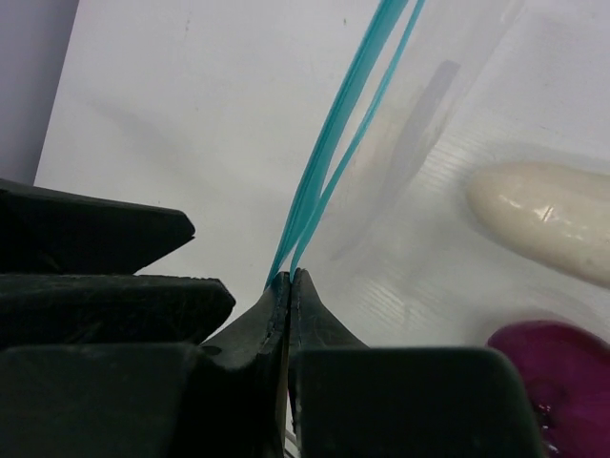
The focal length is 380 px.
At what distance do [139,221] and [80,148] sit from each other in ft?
1.340

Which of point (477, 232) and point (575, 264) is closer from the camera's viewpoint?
point (575, 264)

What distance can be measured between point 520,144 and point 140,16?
0.418 m

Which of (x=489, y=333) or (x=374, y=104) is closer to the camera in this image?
(x=489, y=333)

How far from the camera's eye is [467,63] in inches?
10.11

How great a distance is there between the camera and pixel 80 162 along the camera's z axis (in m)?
0.487

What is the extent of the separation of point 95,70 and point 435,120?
425 millimetres

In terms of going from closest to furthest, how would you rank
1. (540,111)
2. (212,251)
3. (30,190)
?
(30,190) → (540,111) → (212,251)

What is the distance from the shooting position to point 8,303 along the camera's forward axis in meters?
0.082

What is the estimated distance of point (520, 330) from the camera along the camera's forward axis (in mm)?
223

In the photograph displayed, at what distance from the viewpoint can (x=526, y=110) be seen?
241mm

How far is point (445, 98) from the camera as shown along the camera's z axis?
0.868 ft

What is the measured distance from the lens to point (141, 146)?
1.401 ft

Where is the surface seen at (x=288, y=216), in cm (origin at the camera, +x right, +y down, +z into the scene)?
(-1.6, -1.3, 32.4)

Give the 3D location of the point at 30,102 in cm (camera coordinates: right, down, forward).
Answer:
(-38.5, -18.0, 52.0)

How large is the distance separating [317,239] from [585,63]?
21.4 centimetres

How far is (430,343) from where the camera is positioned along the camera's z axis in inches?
10.83
